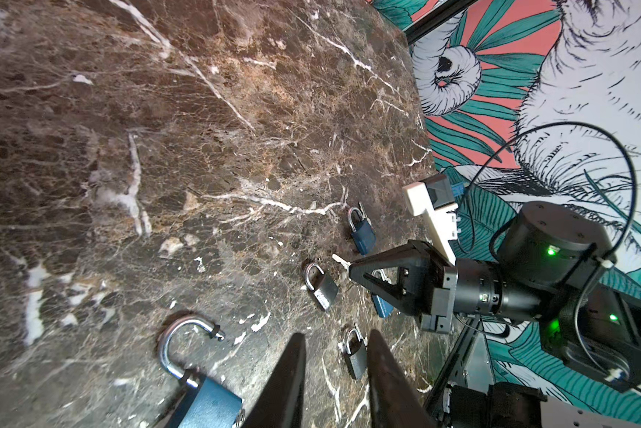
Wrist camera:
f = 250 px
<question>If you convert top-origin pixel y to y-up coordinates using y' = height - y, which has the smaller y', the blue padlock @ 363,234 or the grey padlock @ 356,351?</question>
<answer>the grey padlock</answer>
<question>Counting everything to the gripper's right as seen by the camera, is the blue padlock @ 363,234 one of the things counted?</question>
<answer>yes</answer>
